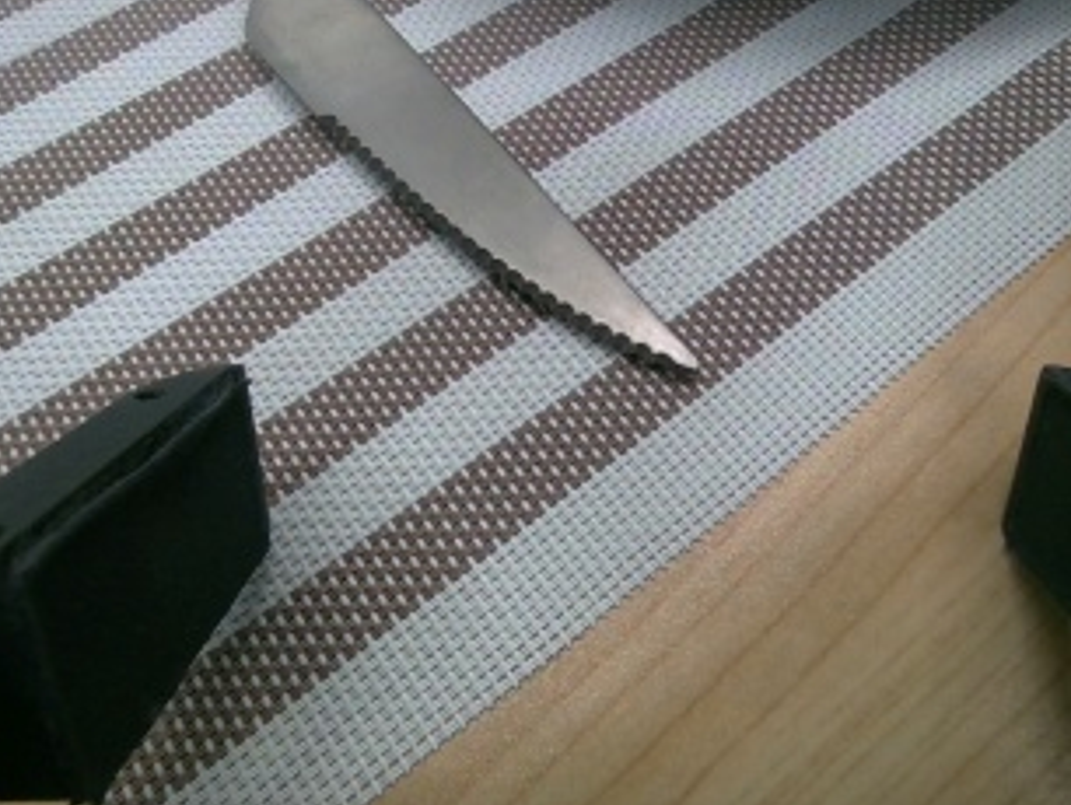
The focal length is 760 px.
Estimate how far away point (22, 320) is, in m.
0.111
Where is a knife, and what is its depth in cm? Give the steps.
Position in the image: (456, 169)
Endpoints: (427, 224), (503, 152)
Span in pixels = √((503 - 427)² + (224 - 152)²) = 105 px
True span ≈ 1.6 cm
Distance from the camera = focal length · true span / span in pixels = 760 · 1.6 / 105 = 11.6 cm
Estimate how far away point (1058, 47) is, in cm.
12.8
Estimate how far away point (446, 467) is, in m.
0.100
